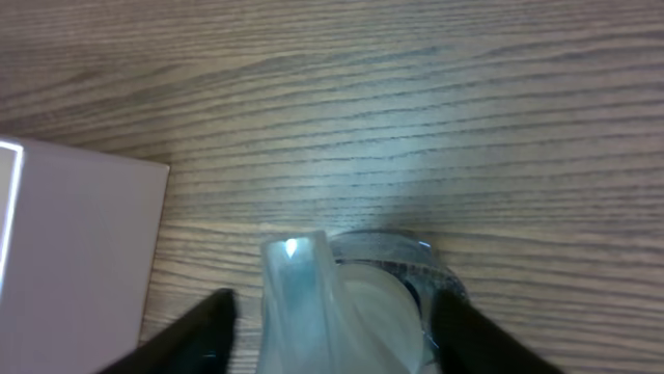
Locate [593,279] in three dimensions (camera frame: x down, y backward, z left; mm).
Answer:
(57, -202, -161)

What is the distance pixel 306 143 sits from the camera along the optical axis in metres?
0.238

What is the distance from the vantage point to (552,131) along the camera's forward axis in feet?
0.686

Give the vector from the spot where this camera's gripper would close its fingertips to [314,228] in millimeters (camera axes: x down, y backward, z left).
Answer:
(-5, -140, 10)

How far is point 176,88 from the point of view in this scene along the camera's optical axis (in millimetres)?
258

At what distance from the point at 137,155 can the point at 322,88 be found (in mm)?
154

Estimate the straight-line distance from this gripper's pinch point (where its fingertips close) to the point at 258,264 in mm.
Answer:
156

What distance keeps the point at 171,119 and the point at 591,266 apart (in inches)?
11.93

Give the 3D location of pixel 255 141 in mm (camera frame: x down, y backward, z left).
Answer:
(-32, -245, 53)

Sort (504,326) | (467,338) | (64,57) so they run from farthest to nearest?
(64,57), (504,326), (467,338)

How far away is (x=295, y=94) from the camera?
241mm

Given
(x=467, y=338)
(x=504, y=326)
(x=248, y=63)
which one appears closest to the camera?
(x=467, y=338)

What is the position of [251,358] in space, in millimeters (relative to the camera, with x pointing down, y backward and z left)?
(124, -240, 56)

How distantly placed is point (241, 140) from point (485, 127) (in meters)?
0.168

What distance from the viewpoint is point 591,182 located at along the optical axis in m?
0.204

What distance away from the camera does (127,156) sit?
0.263 metres

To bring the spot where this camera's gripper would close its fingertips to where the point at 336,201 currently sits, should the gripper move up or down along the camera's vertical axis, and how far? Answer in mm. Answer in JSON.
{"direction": "up", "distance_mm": 24}

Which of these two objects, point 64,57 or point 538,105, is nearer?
point 538,105

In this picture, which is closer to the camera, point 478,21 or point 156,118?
point 478,21

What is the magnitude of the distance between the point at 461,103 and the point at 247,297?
19.9cm

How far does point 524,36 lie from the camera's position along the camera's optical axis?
214mm

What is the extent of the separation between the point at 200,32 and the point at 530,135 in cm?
24.5

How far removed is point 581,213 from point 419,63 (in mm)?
138

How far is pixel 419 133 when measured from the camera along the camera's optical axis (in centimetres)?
22.4

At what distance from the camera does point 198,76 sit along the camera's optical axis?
0.255m

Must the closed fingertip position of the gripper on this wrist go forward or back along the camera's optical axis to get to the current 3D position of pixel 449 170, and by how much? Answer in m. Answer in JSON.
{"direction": "forward", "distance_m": 0.125}
